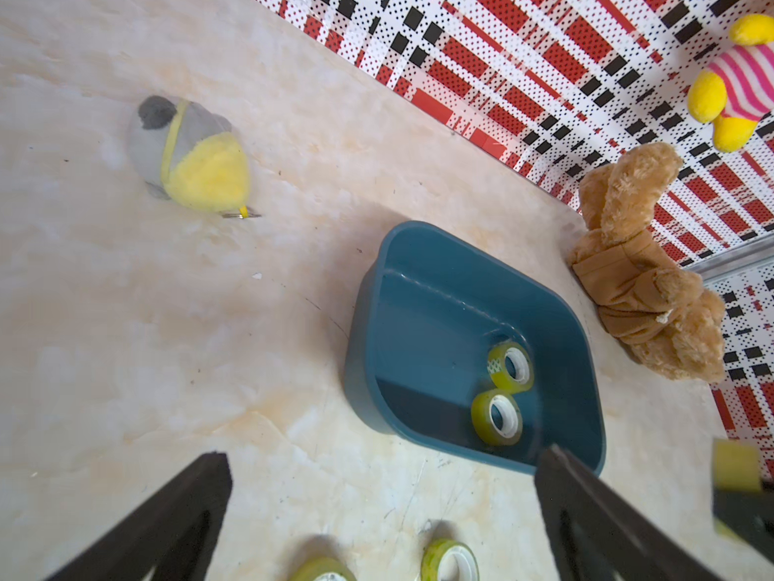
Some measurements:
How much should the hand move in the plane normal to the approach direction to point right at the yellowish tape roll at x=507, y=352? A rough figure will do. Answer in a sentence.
The sideways and vertical offset from the gripper's axis to the yellowish tape roll at x=507, y=352 is 5 inches to the right and 5 inches down.

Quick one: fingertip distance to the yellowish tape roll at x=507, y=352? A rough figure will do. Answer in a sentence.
The distance separating the yellowish tape roll at x=507, y=352 from the fingertips is 11 inches.

